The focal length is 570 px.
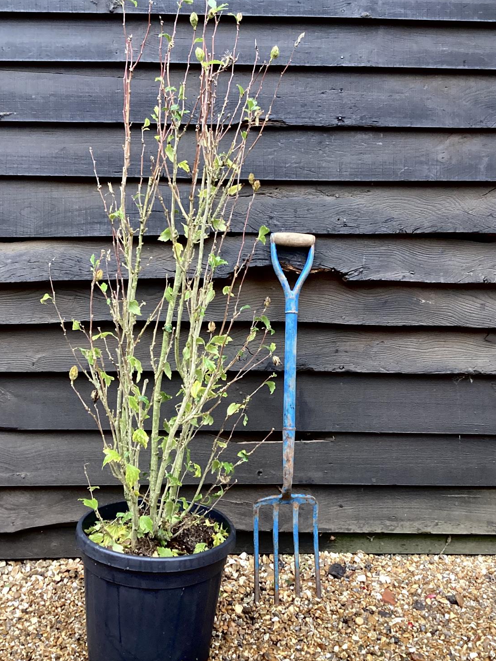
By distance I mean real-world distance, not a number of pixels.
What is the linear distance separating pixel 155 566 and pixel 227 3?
6.36 feet

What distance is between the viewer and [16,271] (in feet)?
7.11

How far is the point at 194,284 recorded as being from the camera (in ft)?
5.72

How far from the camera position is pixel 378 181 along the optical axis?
7.24 ft

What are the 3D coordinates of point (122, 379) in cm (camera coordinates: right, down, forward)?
(-38, 15, 174)

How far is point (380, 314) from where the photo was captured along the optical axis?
2255 millimetres

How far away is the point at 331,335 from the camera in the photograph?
2.26 metres

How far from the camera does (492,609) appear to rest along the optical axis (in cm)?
204

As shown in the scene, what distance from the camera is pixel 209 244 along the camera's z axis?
7.50ft

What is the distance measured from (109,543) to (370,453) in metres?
1.12

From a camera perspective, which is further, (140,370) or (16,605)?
(16,605)

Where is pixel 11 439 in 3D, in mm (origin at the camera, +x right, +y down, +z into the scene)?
(-933, 428, 2245)

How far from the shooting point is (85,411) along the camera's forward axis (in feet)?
7.30

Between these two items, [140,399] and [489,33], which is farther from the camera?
[489,33]

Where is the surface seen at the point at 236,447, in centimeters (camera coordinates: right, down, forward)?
(-4, 47, 226)

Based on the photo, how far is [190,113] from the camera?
216cm

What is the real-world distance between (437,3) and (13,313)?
2.02 metres

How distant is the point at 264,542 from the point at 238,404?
0.80 m

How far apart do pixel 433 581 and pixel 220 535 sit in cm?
99

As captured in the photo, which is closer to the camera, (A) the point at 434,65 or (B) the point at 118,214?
(B) the point at 118,214

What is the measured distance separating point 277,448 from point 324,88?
56.1 inches
